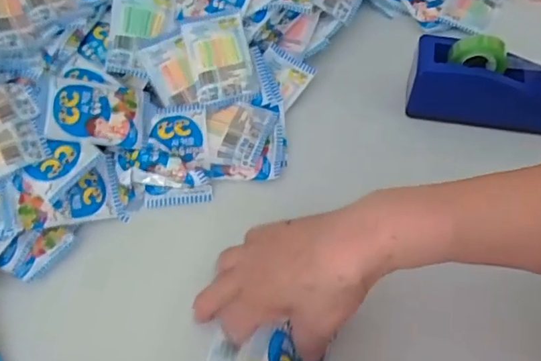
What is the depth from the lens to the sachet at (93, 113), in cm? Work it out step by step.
Edges: (44, 107), (143, 121)
True span parallel to the image plane ≈ 9.8 cm
Span in pixels = √((143 − 44)² + (121 − 107)²) = 100 px
Focal length ≈ 520 px
Depth = focal length × true span ÷ span in pixels = 520 × 9.8 ÷ 100 = 51.0 cm
